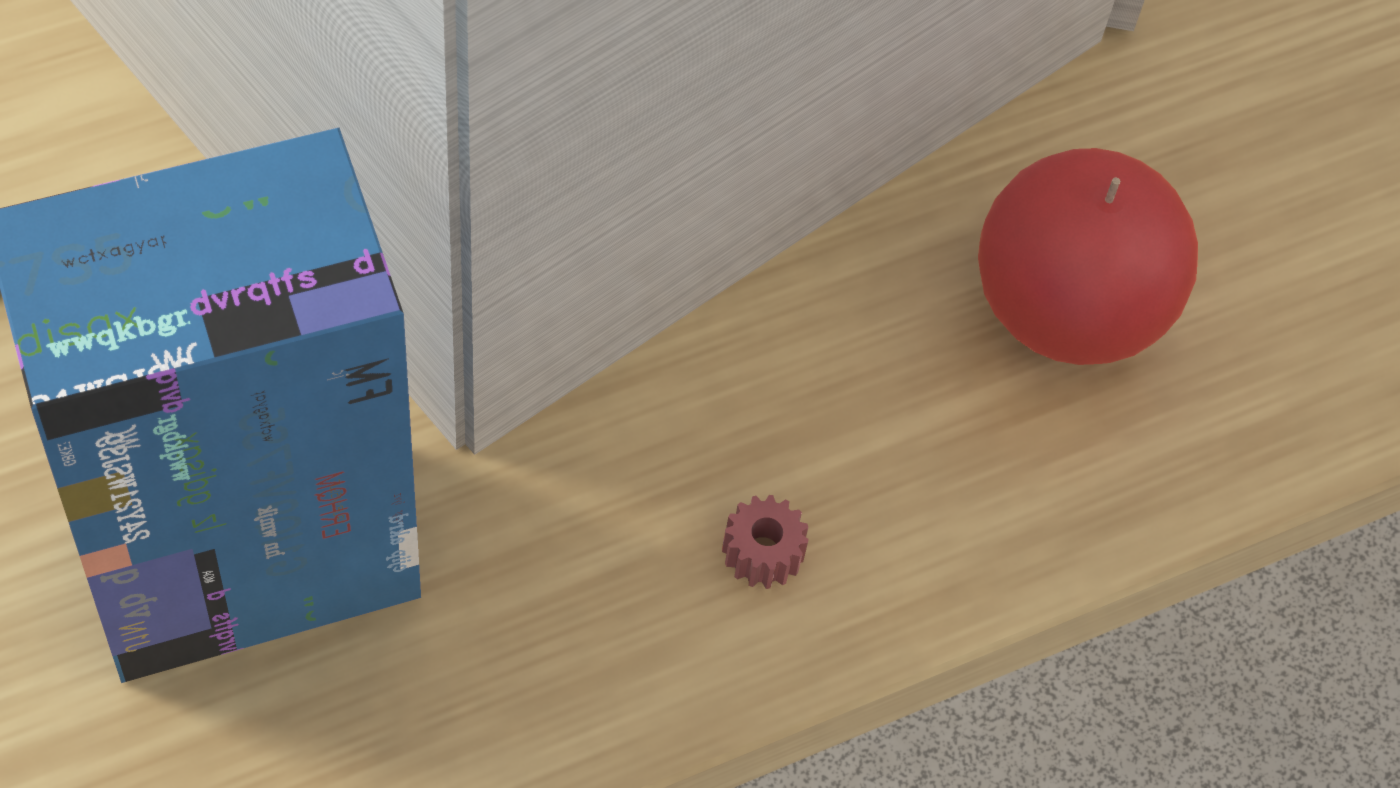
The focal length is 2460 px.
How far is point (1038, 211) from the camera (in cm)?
75.9
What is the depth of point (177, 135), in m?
0.82
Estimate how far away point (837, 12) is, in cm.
71.2
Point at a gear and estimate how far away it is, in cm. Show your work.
Position in the image: (767, 526)
Edges: (754, 585), (775, 501)
Span in pixels = √((775 − 754)² + (585 − 501)²) = 87 px
Actual span ≈ 2.6 cm
Depth = focal length × actual span / span in pixels = 2460 × 2.6 / 87 = 73.5 cm
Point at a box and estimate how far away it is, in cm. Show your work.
Position in the image: (219, 397)
Edges: (45, 450), (405, 347)
Span in pixels = √((405 − 45)² + (450 − 347)²) = 374 px
Actual span ≈ 9.1 cm
Depth = focal length × actual span / span in pixels = 2460 × 9.1 / 374 = 59.9 cm
